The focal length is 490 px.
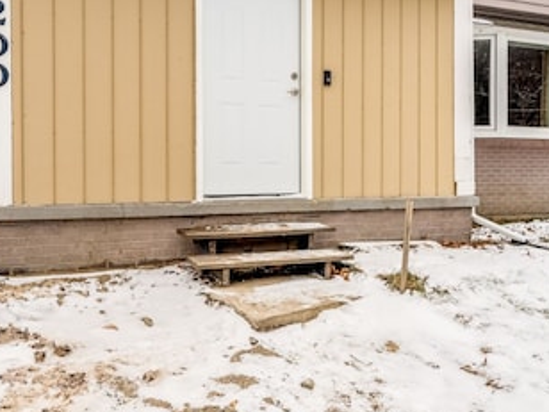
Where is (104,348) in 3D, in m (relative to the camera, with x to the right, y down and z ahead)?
(-0.82, 0.68, 2.25)

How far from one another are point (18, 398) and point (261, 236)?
2077 millimetres

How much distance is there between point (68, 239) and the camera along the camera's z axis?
128 inches

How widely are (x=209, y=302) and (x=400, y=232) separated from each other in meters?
2.39

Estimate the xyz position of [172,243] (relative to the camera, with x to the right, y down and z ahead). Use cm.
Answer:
(-80, 28, 366)

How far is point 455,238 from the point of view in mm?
5098

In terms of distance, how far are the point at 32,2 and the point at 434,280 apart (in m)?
3.31

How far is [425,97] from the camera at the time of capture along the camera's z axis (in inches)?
193

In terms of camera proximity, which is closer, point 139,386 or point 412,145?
point 139,386

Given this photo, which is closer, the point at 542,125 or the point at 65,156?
the point at 65,156

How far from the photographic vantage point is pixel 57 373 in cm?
197

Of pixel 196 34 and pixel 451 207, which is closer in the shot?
pixel 196 34

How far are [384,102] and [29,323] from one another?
3538 millimetres

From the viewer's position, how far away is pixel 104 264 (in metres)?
3.39

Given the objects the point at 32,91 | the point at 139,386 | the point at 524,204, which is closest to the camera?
the point at 139,386

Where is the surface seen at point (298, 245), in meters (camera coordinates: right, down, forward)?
(0.14, 0.29, 3.87)

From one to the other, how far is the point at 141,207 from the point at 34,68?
124 centimetres

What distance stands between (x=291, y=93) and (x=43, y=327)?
2738 millimetres

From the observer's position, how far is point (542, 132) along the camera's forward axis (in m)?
7.45

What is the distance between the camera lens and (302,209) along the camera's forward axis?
13.7 ft

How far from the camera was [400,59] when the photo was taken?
4748 millimetres

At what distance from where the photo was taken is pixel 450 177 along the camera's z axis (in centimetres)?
510

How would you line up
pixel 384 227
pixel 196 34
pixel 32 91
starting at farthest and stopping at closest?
1. pixel 384 227
2. pixel 196 34
3. pixel 32 91
